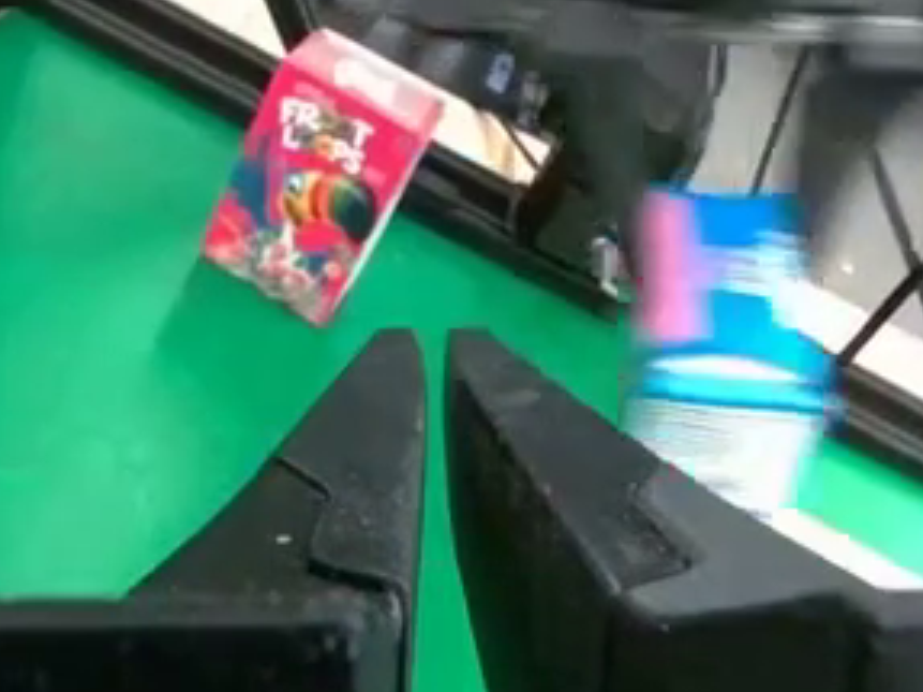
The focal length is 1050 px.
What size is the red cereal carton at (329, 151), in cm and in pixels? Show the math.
True size ≈ 12.6 cm
Edge pixels: (262, 287), (377, 56)
Size in pixels = √((377 − 262)² + (287 − 56)²) = 258 px
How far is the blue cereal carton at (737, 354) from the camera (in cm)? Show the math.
True size ≈ 4.6 cm
Edge pixels: (641, 349), (827, 359)
Size in pixels = √((827 − 641)² + (359 − 349)²) = 186 px
Depth = focal length × true size / size in pixels = 1050 × 4.6 / 186 = 26.0 cm
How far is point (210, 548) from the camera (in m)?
0.063
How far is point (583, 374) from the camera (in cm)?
57.8
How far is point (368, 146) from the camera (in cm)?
46.8
